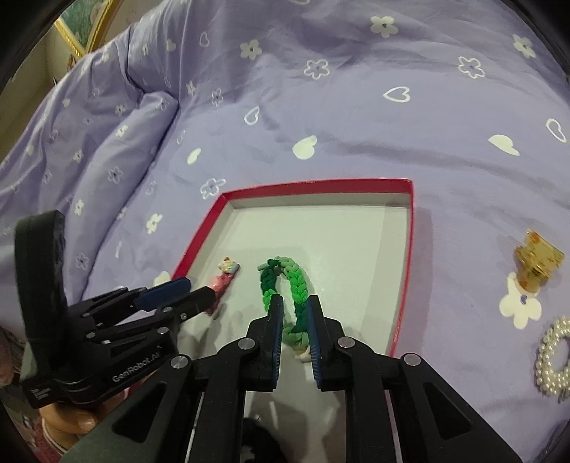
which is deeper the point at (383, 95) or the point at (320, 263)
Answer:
The point at (383, 95)
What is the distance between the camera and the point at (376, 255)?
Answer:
About 0.158 m
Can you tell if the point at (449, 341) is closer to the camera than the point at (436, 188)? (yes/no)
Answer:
Yes
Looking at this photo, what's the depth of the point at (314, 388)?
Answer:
About 0.122 m
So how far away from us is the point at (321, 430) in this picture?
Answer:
About 0.102 m
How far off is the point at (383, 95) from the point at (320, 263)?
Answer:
About 0.230 m
